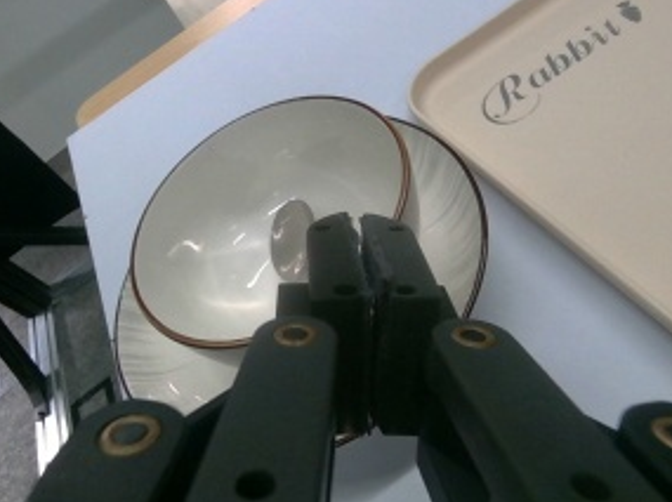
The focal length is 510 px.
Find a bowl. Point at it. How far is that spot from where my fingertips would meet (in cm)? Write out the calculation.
Where the fingertips would meet: at (343, 249), depth ~ 10.8 cm
Bowl: at (312, 152), depth ~ 22.4 cm
Forward = object depth - fingertip depth = 22.4 - 10.8 = 11.6 cm
Right of the fingertips ~ -0.8 cm
Down from the fingertips ~ -4.7 cm
Straight-line distance = sqrt(forward**2 + right**2 + down**2) = sqrt(11.6**2 + (-0.8)**2 + (-4.7)**2) = 12.5 cm
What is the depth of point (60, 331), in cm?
137.4
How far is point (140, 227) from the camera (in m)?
0.210
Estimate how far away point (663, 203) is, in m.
0.207
